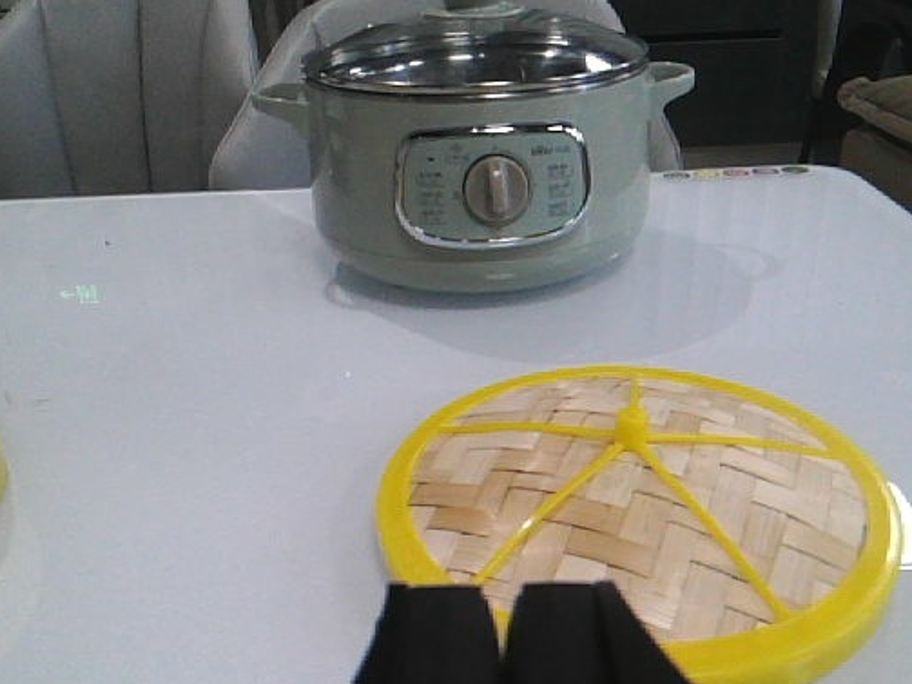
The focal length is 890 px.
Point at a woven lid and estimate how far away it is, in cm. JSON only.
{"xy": [635, 521], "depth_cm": 34.2}
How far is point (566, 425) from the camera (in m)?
0.399
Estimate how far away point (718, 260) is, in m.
0.666
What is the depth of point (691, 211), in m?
0.767
